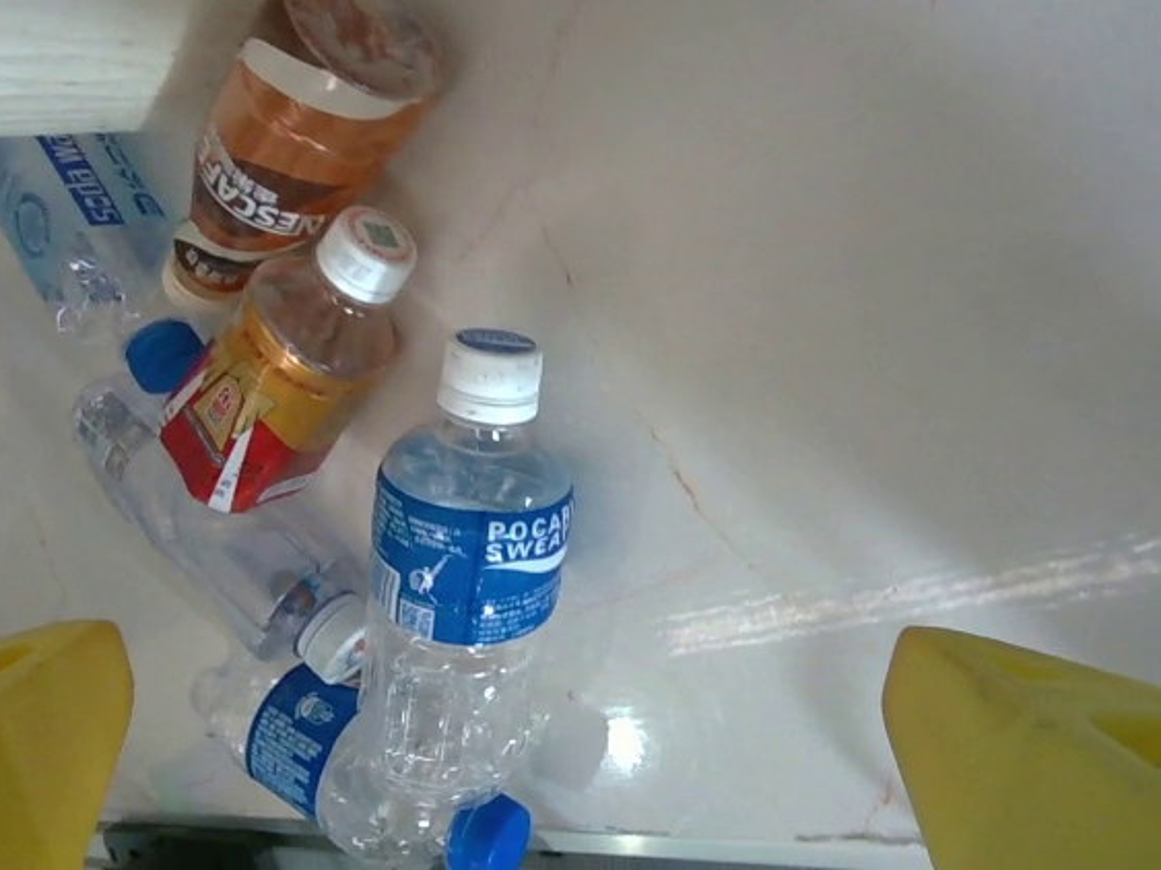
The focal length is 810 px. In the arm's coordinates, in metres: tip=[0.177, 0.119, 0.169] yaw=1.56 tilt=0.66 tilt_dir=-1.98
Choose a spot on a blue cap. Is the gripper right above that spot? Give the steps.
Blue cap: at (489, 833)
Going straight down, the gripper lands at: (847, 395)
Offset right in the picture ≈ -0.095 m
Offset up in the picture ≈ -0.166 m
Picture right, in the arm's axes = (cos(yaw), sin(yaw)) = (cos(1.56), sin(1.56)) = (0.011, 1.000)
Picture up, in the arm's axes = (-sin(yaw), cos(yaw)) = (-1.000, 0.011)
Move = offset right · picture right + offset up · picture up = -0.095 · (0.011, 1.000) + (-0.166) · (-1.000, 0.011) = (0.165, -0.097) m
Goal = tip + move = (0.177, 0.119) + (0.165, -0.097) = (0.342, 0.022) m
Length of the move = √(0.165² + (-0.097)²) = 0.191 m
Lined up (within 0.02 m)? 0.191 ≥ 0.02, so no
